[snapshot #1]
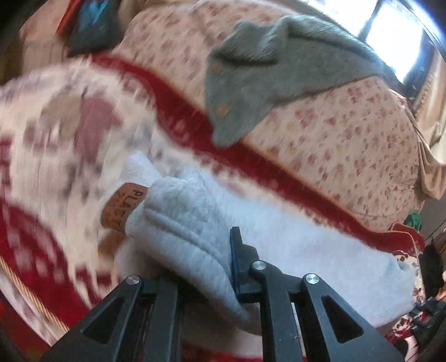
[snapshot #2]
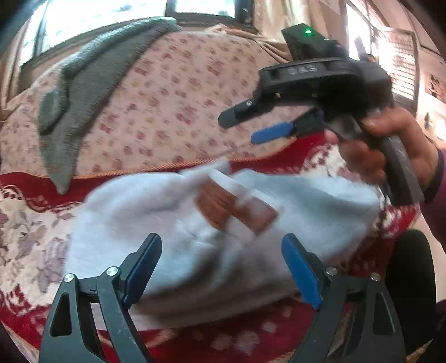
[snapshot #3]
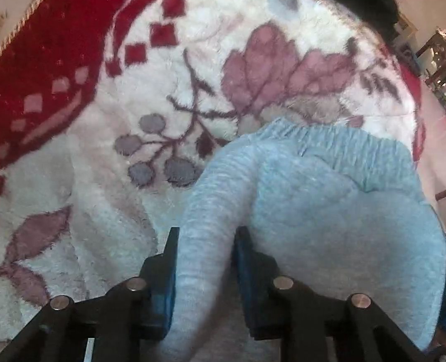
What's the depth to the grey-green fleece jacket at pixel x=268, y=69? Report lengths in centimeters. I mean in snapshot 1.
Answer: The distance from the camera to the grey-green fleece jacket at pixel x=268, y=69 is 34.9cm.
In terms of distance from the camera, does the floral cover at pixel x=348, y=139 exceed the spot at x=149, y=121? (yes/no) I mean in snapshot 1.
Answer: Yes
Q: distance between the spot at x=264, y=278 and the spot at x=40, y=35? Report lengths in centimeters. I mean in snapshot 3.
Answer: The spot at x=40, y=35 lies at a distance from the spot at x=264, y=278 of about 29.1cm.
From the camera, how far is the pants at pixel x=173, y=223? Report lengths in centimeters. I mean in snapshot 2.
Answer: Along the camera's viewing axis, the pants at pixel x=173, y=223 is 18.5cm out.
